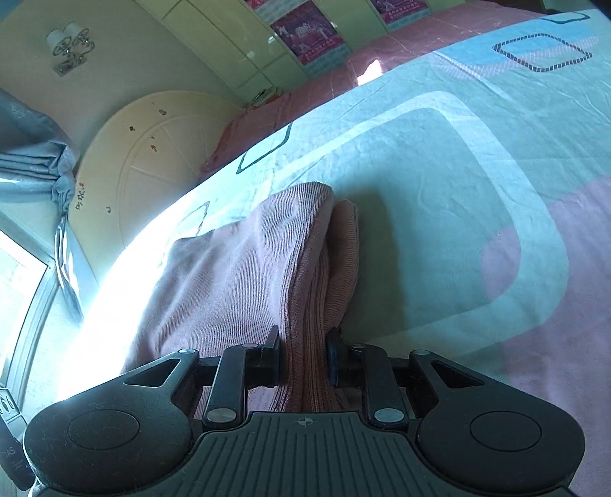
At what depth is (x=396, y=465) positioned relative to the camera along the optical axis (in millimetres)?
41

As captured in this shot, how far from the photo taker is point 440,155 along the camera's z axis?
0.626ft

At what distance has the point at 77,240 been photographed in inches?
30.87

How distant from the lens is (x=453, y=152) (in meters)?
0.183

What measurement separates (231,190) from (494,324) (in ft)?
1.245

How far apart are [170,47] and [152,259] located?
6.874 ft

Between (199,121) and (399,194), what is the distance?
1765 mm

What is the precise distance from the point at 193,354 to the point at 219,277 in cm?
11.7

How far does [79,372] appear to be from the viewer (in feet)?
1.382

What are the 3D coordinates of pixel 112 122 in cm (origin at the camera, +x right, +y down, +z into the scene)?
(-91.6, -67.2, 100.4)

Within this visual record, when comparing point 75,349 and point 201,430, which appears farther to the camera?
point 75,349

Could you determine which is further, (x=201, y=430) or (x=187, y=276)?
(x=187, y=276)

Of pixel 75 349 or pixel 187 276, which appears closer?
pixel 187 276

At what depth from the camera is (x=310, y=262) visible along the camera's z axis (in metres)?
0.134

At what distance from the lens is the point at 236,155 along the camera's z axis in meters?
1.361

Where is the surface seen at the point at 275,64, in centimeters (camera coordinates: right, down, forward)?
(-23.8, -160.7, 187.6)

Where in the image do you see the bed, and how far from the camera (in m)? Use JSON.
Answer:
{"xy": [458, 172], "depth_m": 0.172}

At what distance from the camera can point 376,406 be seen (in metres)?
0.061
